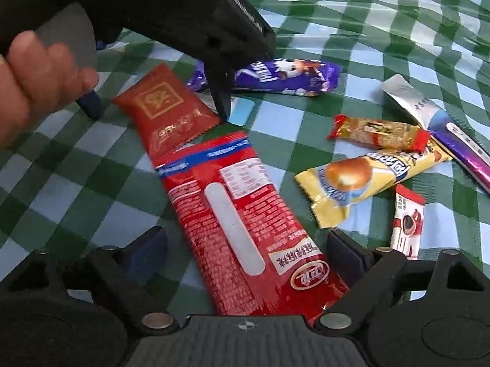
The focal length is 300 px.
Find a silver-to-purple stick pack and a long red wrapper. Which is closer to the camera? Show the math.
Silver-to-purple stick pack: at (460, 146), depth ≈ 18.5 cm
Long red wrapper: at (242, 231), depth ≈ 15.4 cm
Compare the depths: 15.4 < 18.5
Closer: long red wrapper
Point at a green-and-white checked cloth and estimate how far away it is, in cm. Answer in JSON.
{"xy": [431, 13], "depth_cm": 29.8}
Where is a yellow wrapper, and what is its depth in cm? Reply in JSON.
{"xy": [363, 182], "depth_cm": 16.8}
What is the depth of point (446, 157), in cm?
18.4
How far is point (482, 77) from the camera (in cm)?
26.5
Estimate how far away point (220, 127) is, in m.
0.207
